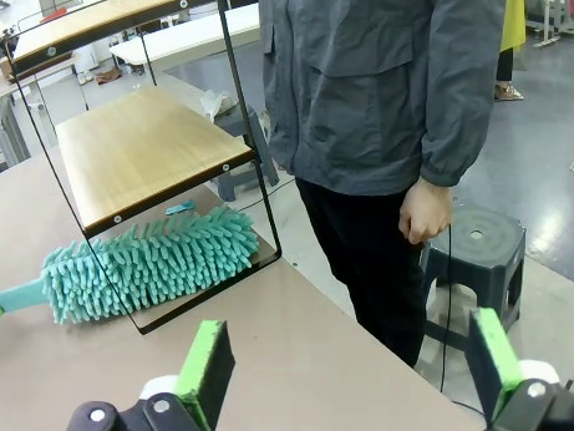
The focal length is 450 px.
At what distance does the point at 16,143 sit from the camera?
88.45 inches

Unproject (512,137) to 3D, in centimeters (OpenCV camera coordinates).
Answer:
(131.9, -45.5, 237.4)

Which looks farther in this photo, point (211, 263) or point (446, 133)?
point (446, 133)

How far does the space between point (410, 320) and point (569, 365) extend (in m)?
0.701

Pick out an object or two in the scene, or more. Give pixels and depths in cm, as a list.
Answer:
- duster (145,258): 54.4 cm
- grey jacket (380,74): 61.4 cm

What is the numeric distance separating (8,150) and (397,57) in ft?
7.243

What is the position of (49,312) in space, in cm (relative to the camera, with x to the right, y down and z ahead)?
(-34.4, 13.9, 57.4)

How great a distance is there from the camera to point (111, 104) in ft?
2.450

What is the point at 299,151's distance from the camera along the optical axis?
782 mm

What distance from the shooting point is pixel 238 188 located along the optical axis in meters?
2.451

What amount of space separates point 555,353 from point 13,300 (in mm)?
1458

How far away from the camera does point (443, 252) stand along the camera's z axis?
1201 millimetres

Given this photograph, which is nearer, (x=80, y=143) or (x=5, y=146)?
(x=80, y=143)

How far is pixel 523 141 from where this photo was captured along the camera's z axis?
2315 millimetres

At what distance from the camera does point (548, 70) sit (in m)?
3.170

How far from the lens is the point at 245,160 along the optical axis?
499mm

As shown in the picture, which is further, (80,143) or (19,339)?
(80,143)

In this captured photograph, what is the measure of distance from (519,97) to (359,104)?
8.972ft
